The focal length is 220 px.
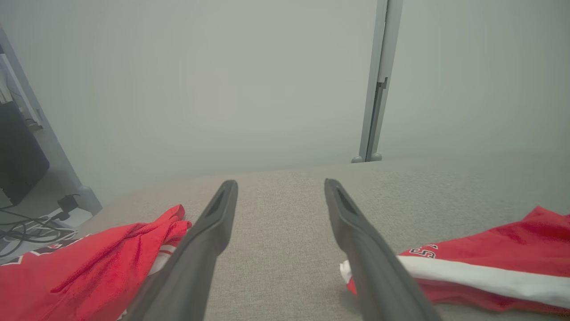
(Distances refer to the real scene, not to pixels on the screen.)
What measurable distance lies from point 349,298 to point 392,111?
67.9 cm

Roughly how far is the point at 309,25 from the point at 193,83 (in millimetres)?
357

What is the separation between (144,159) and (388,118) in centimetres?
82.4

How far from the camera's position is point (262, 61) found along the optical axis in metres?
0.612

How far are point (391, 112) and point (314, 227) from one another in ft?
1.964

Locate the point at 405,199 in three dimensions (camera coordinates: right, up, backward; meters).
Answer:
(0.195, -0.046, -0.349)

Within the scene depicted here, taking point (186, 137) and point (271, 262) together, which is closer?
point (271, 262)

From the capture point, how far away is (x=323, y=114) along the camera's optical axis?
0.705 m

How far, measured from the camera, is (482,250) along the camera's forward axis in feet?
0.775

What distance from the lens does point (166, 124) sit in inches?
26.00

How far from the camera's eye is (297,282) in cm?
24.0

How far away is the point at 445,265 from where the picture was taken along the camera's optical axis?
195mm

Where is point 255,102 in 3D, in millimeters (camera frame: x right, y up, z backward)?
(-85, 207, -662)

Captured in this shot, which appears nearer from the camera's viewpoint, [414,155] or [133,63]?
[133,63]

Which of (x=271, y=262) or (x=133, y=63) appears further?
(x=133, y=63)

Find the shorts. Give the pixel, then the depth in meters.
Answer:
[490, 258], 0.208 meters

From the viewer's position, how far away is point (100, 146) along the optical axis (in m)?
0.666

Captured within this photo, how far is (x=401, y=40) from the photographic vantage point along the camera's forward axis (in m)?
0.625
